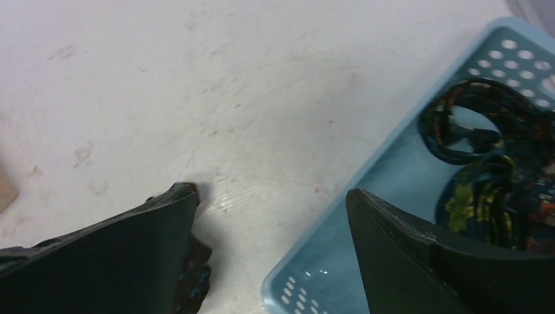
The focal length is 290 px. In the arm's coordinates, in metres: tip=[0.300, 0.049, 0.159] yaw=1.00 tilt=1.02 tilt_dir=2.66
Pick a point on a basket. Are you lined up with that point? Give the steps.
Basket: at (313, 282)
Where the gripper would land, going straight down: (294, 193)
Error right in the image ≈ 0.018 m
Error up in the image ≈ -0.092 m
Image right, in the arm's axes = (cos(yaw), sin(yaw)) = (cos(1.00), sin(1.00)) = (0.540, 0.841)
Image up, in the arm's axes = (-sin(yaw), cos(yaw)) = (-0.841, 0.540)
Move = error right × image right + error up × image up = 0.018 × (0.540, 0.841) + (-0.092) × (-0.841, 0.540) = (0.087, -0.035) m
New position = tip + move = (0.300, 0.049) + (0.087, -0.035) = (0.387, 0.014) m
Distance to move = √(0.087² + (-0.035)²) = 0.094 m
Lined up (within 0.02 m)? 0.094 ≥ 0.02, so no
